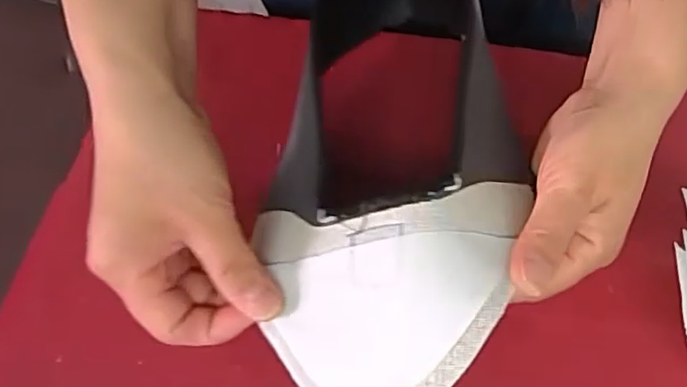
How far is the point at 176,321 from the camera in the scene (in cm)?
29.7

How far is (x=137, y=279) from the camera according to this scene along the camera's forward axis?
28.9 centimetres

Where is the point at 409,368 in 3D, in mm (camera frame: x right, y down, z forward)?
(27, 69, 241)

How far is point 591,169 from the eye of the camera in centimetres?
25.1

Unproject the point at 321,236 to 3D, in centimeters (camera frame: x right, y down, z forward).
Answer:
(-0.7, 2.0, 29.2)

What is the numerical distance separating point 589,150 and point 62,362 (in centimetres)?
29.1

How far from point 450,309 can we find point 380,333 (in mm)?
32

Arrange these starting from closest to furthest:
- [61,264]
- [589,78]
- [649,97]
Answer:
[649,97] → [589,78] → [61,264]

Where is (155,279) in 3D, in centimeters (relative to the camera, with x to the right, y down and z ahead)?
(-7.7, 3.8, 29.3)

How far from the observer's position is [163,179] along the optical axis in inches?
11.20

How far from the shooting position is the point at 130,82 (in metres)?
0.290

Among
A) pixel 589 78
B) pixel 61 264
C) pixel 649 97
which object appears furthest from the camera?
pixel 61 264

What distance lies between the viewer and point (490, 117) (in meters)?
0.311

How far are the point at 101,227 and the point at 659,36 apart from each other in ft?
0.841

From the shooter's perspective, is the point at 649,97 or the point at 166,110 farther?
the point at 166,110

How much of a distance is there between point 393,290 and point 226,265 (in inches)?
3.00

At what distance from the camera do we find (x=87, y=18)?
295 mm

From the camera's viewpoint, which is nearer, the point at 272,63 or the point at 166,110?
the point at 166,110

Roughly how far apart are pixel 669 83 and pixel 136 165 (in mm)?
235

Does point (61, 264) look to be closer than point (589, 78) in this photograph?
No

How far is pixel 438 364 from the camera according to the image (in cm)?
23.5

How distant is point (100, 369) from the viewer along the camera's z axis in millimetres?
358

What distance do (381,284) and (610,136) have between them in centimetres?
11.8
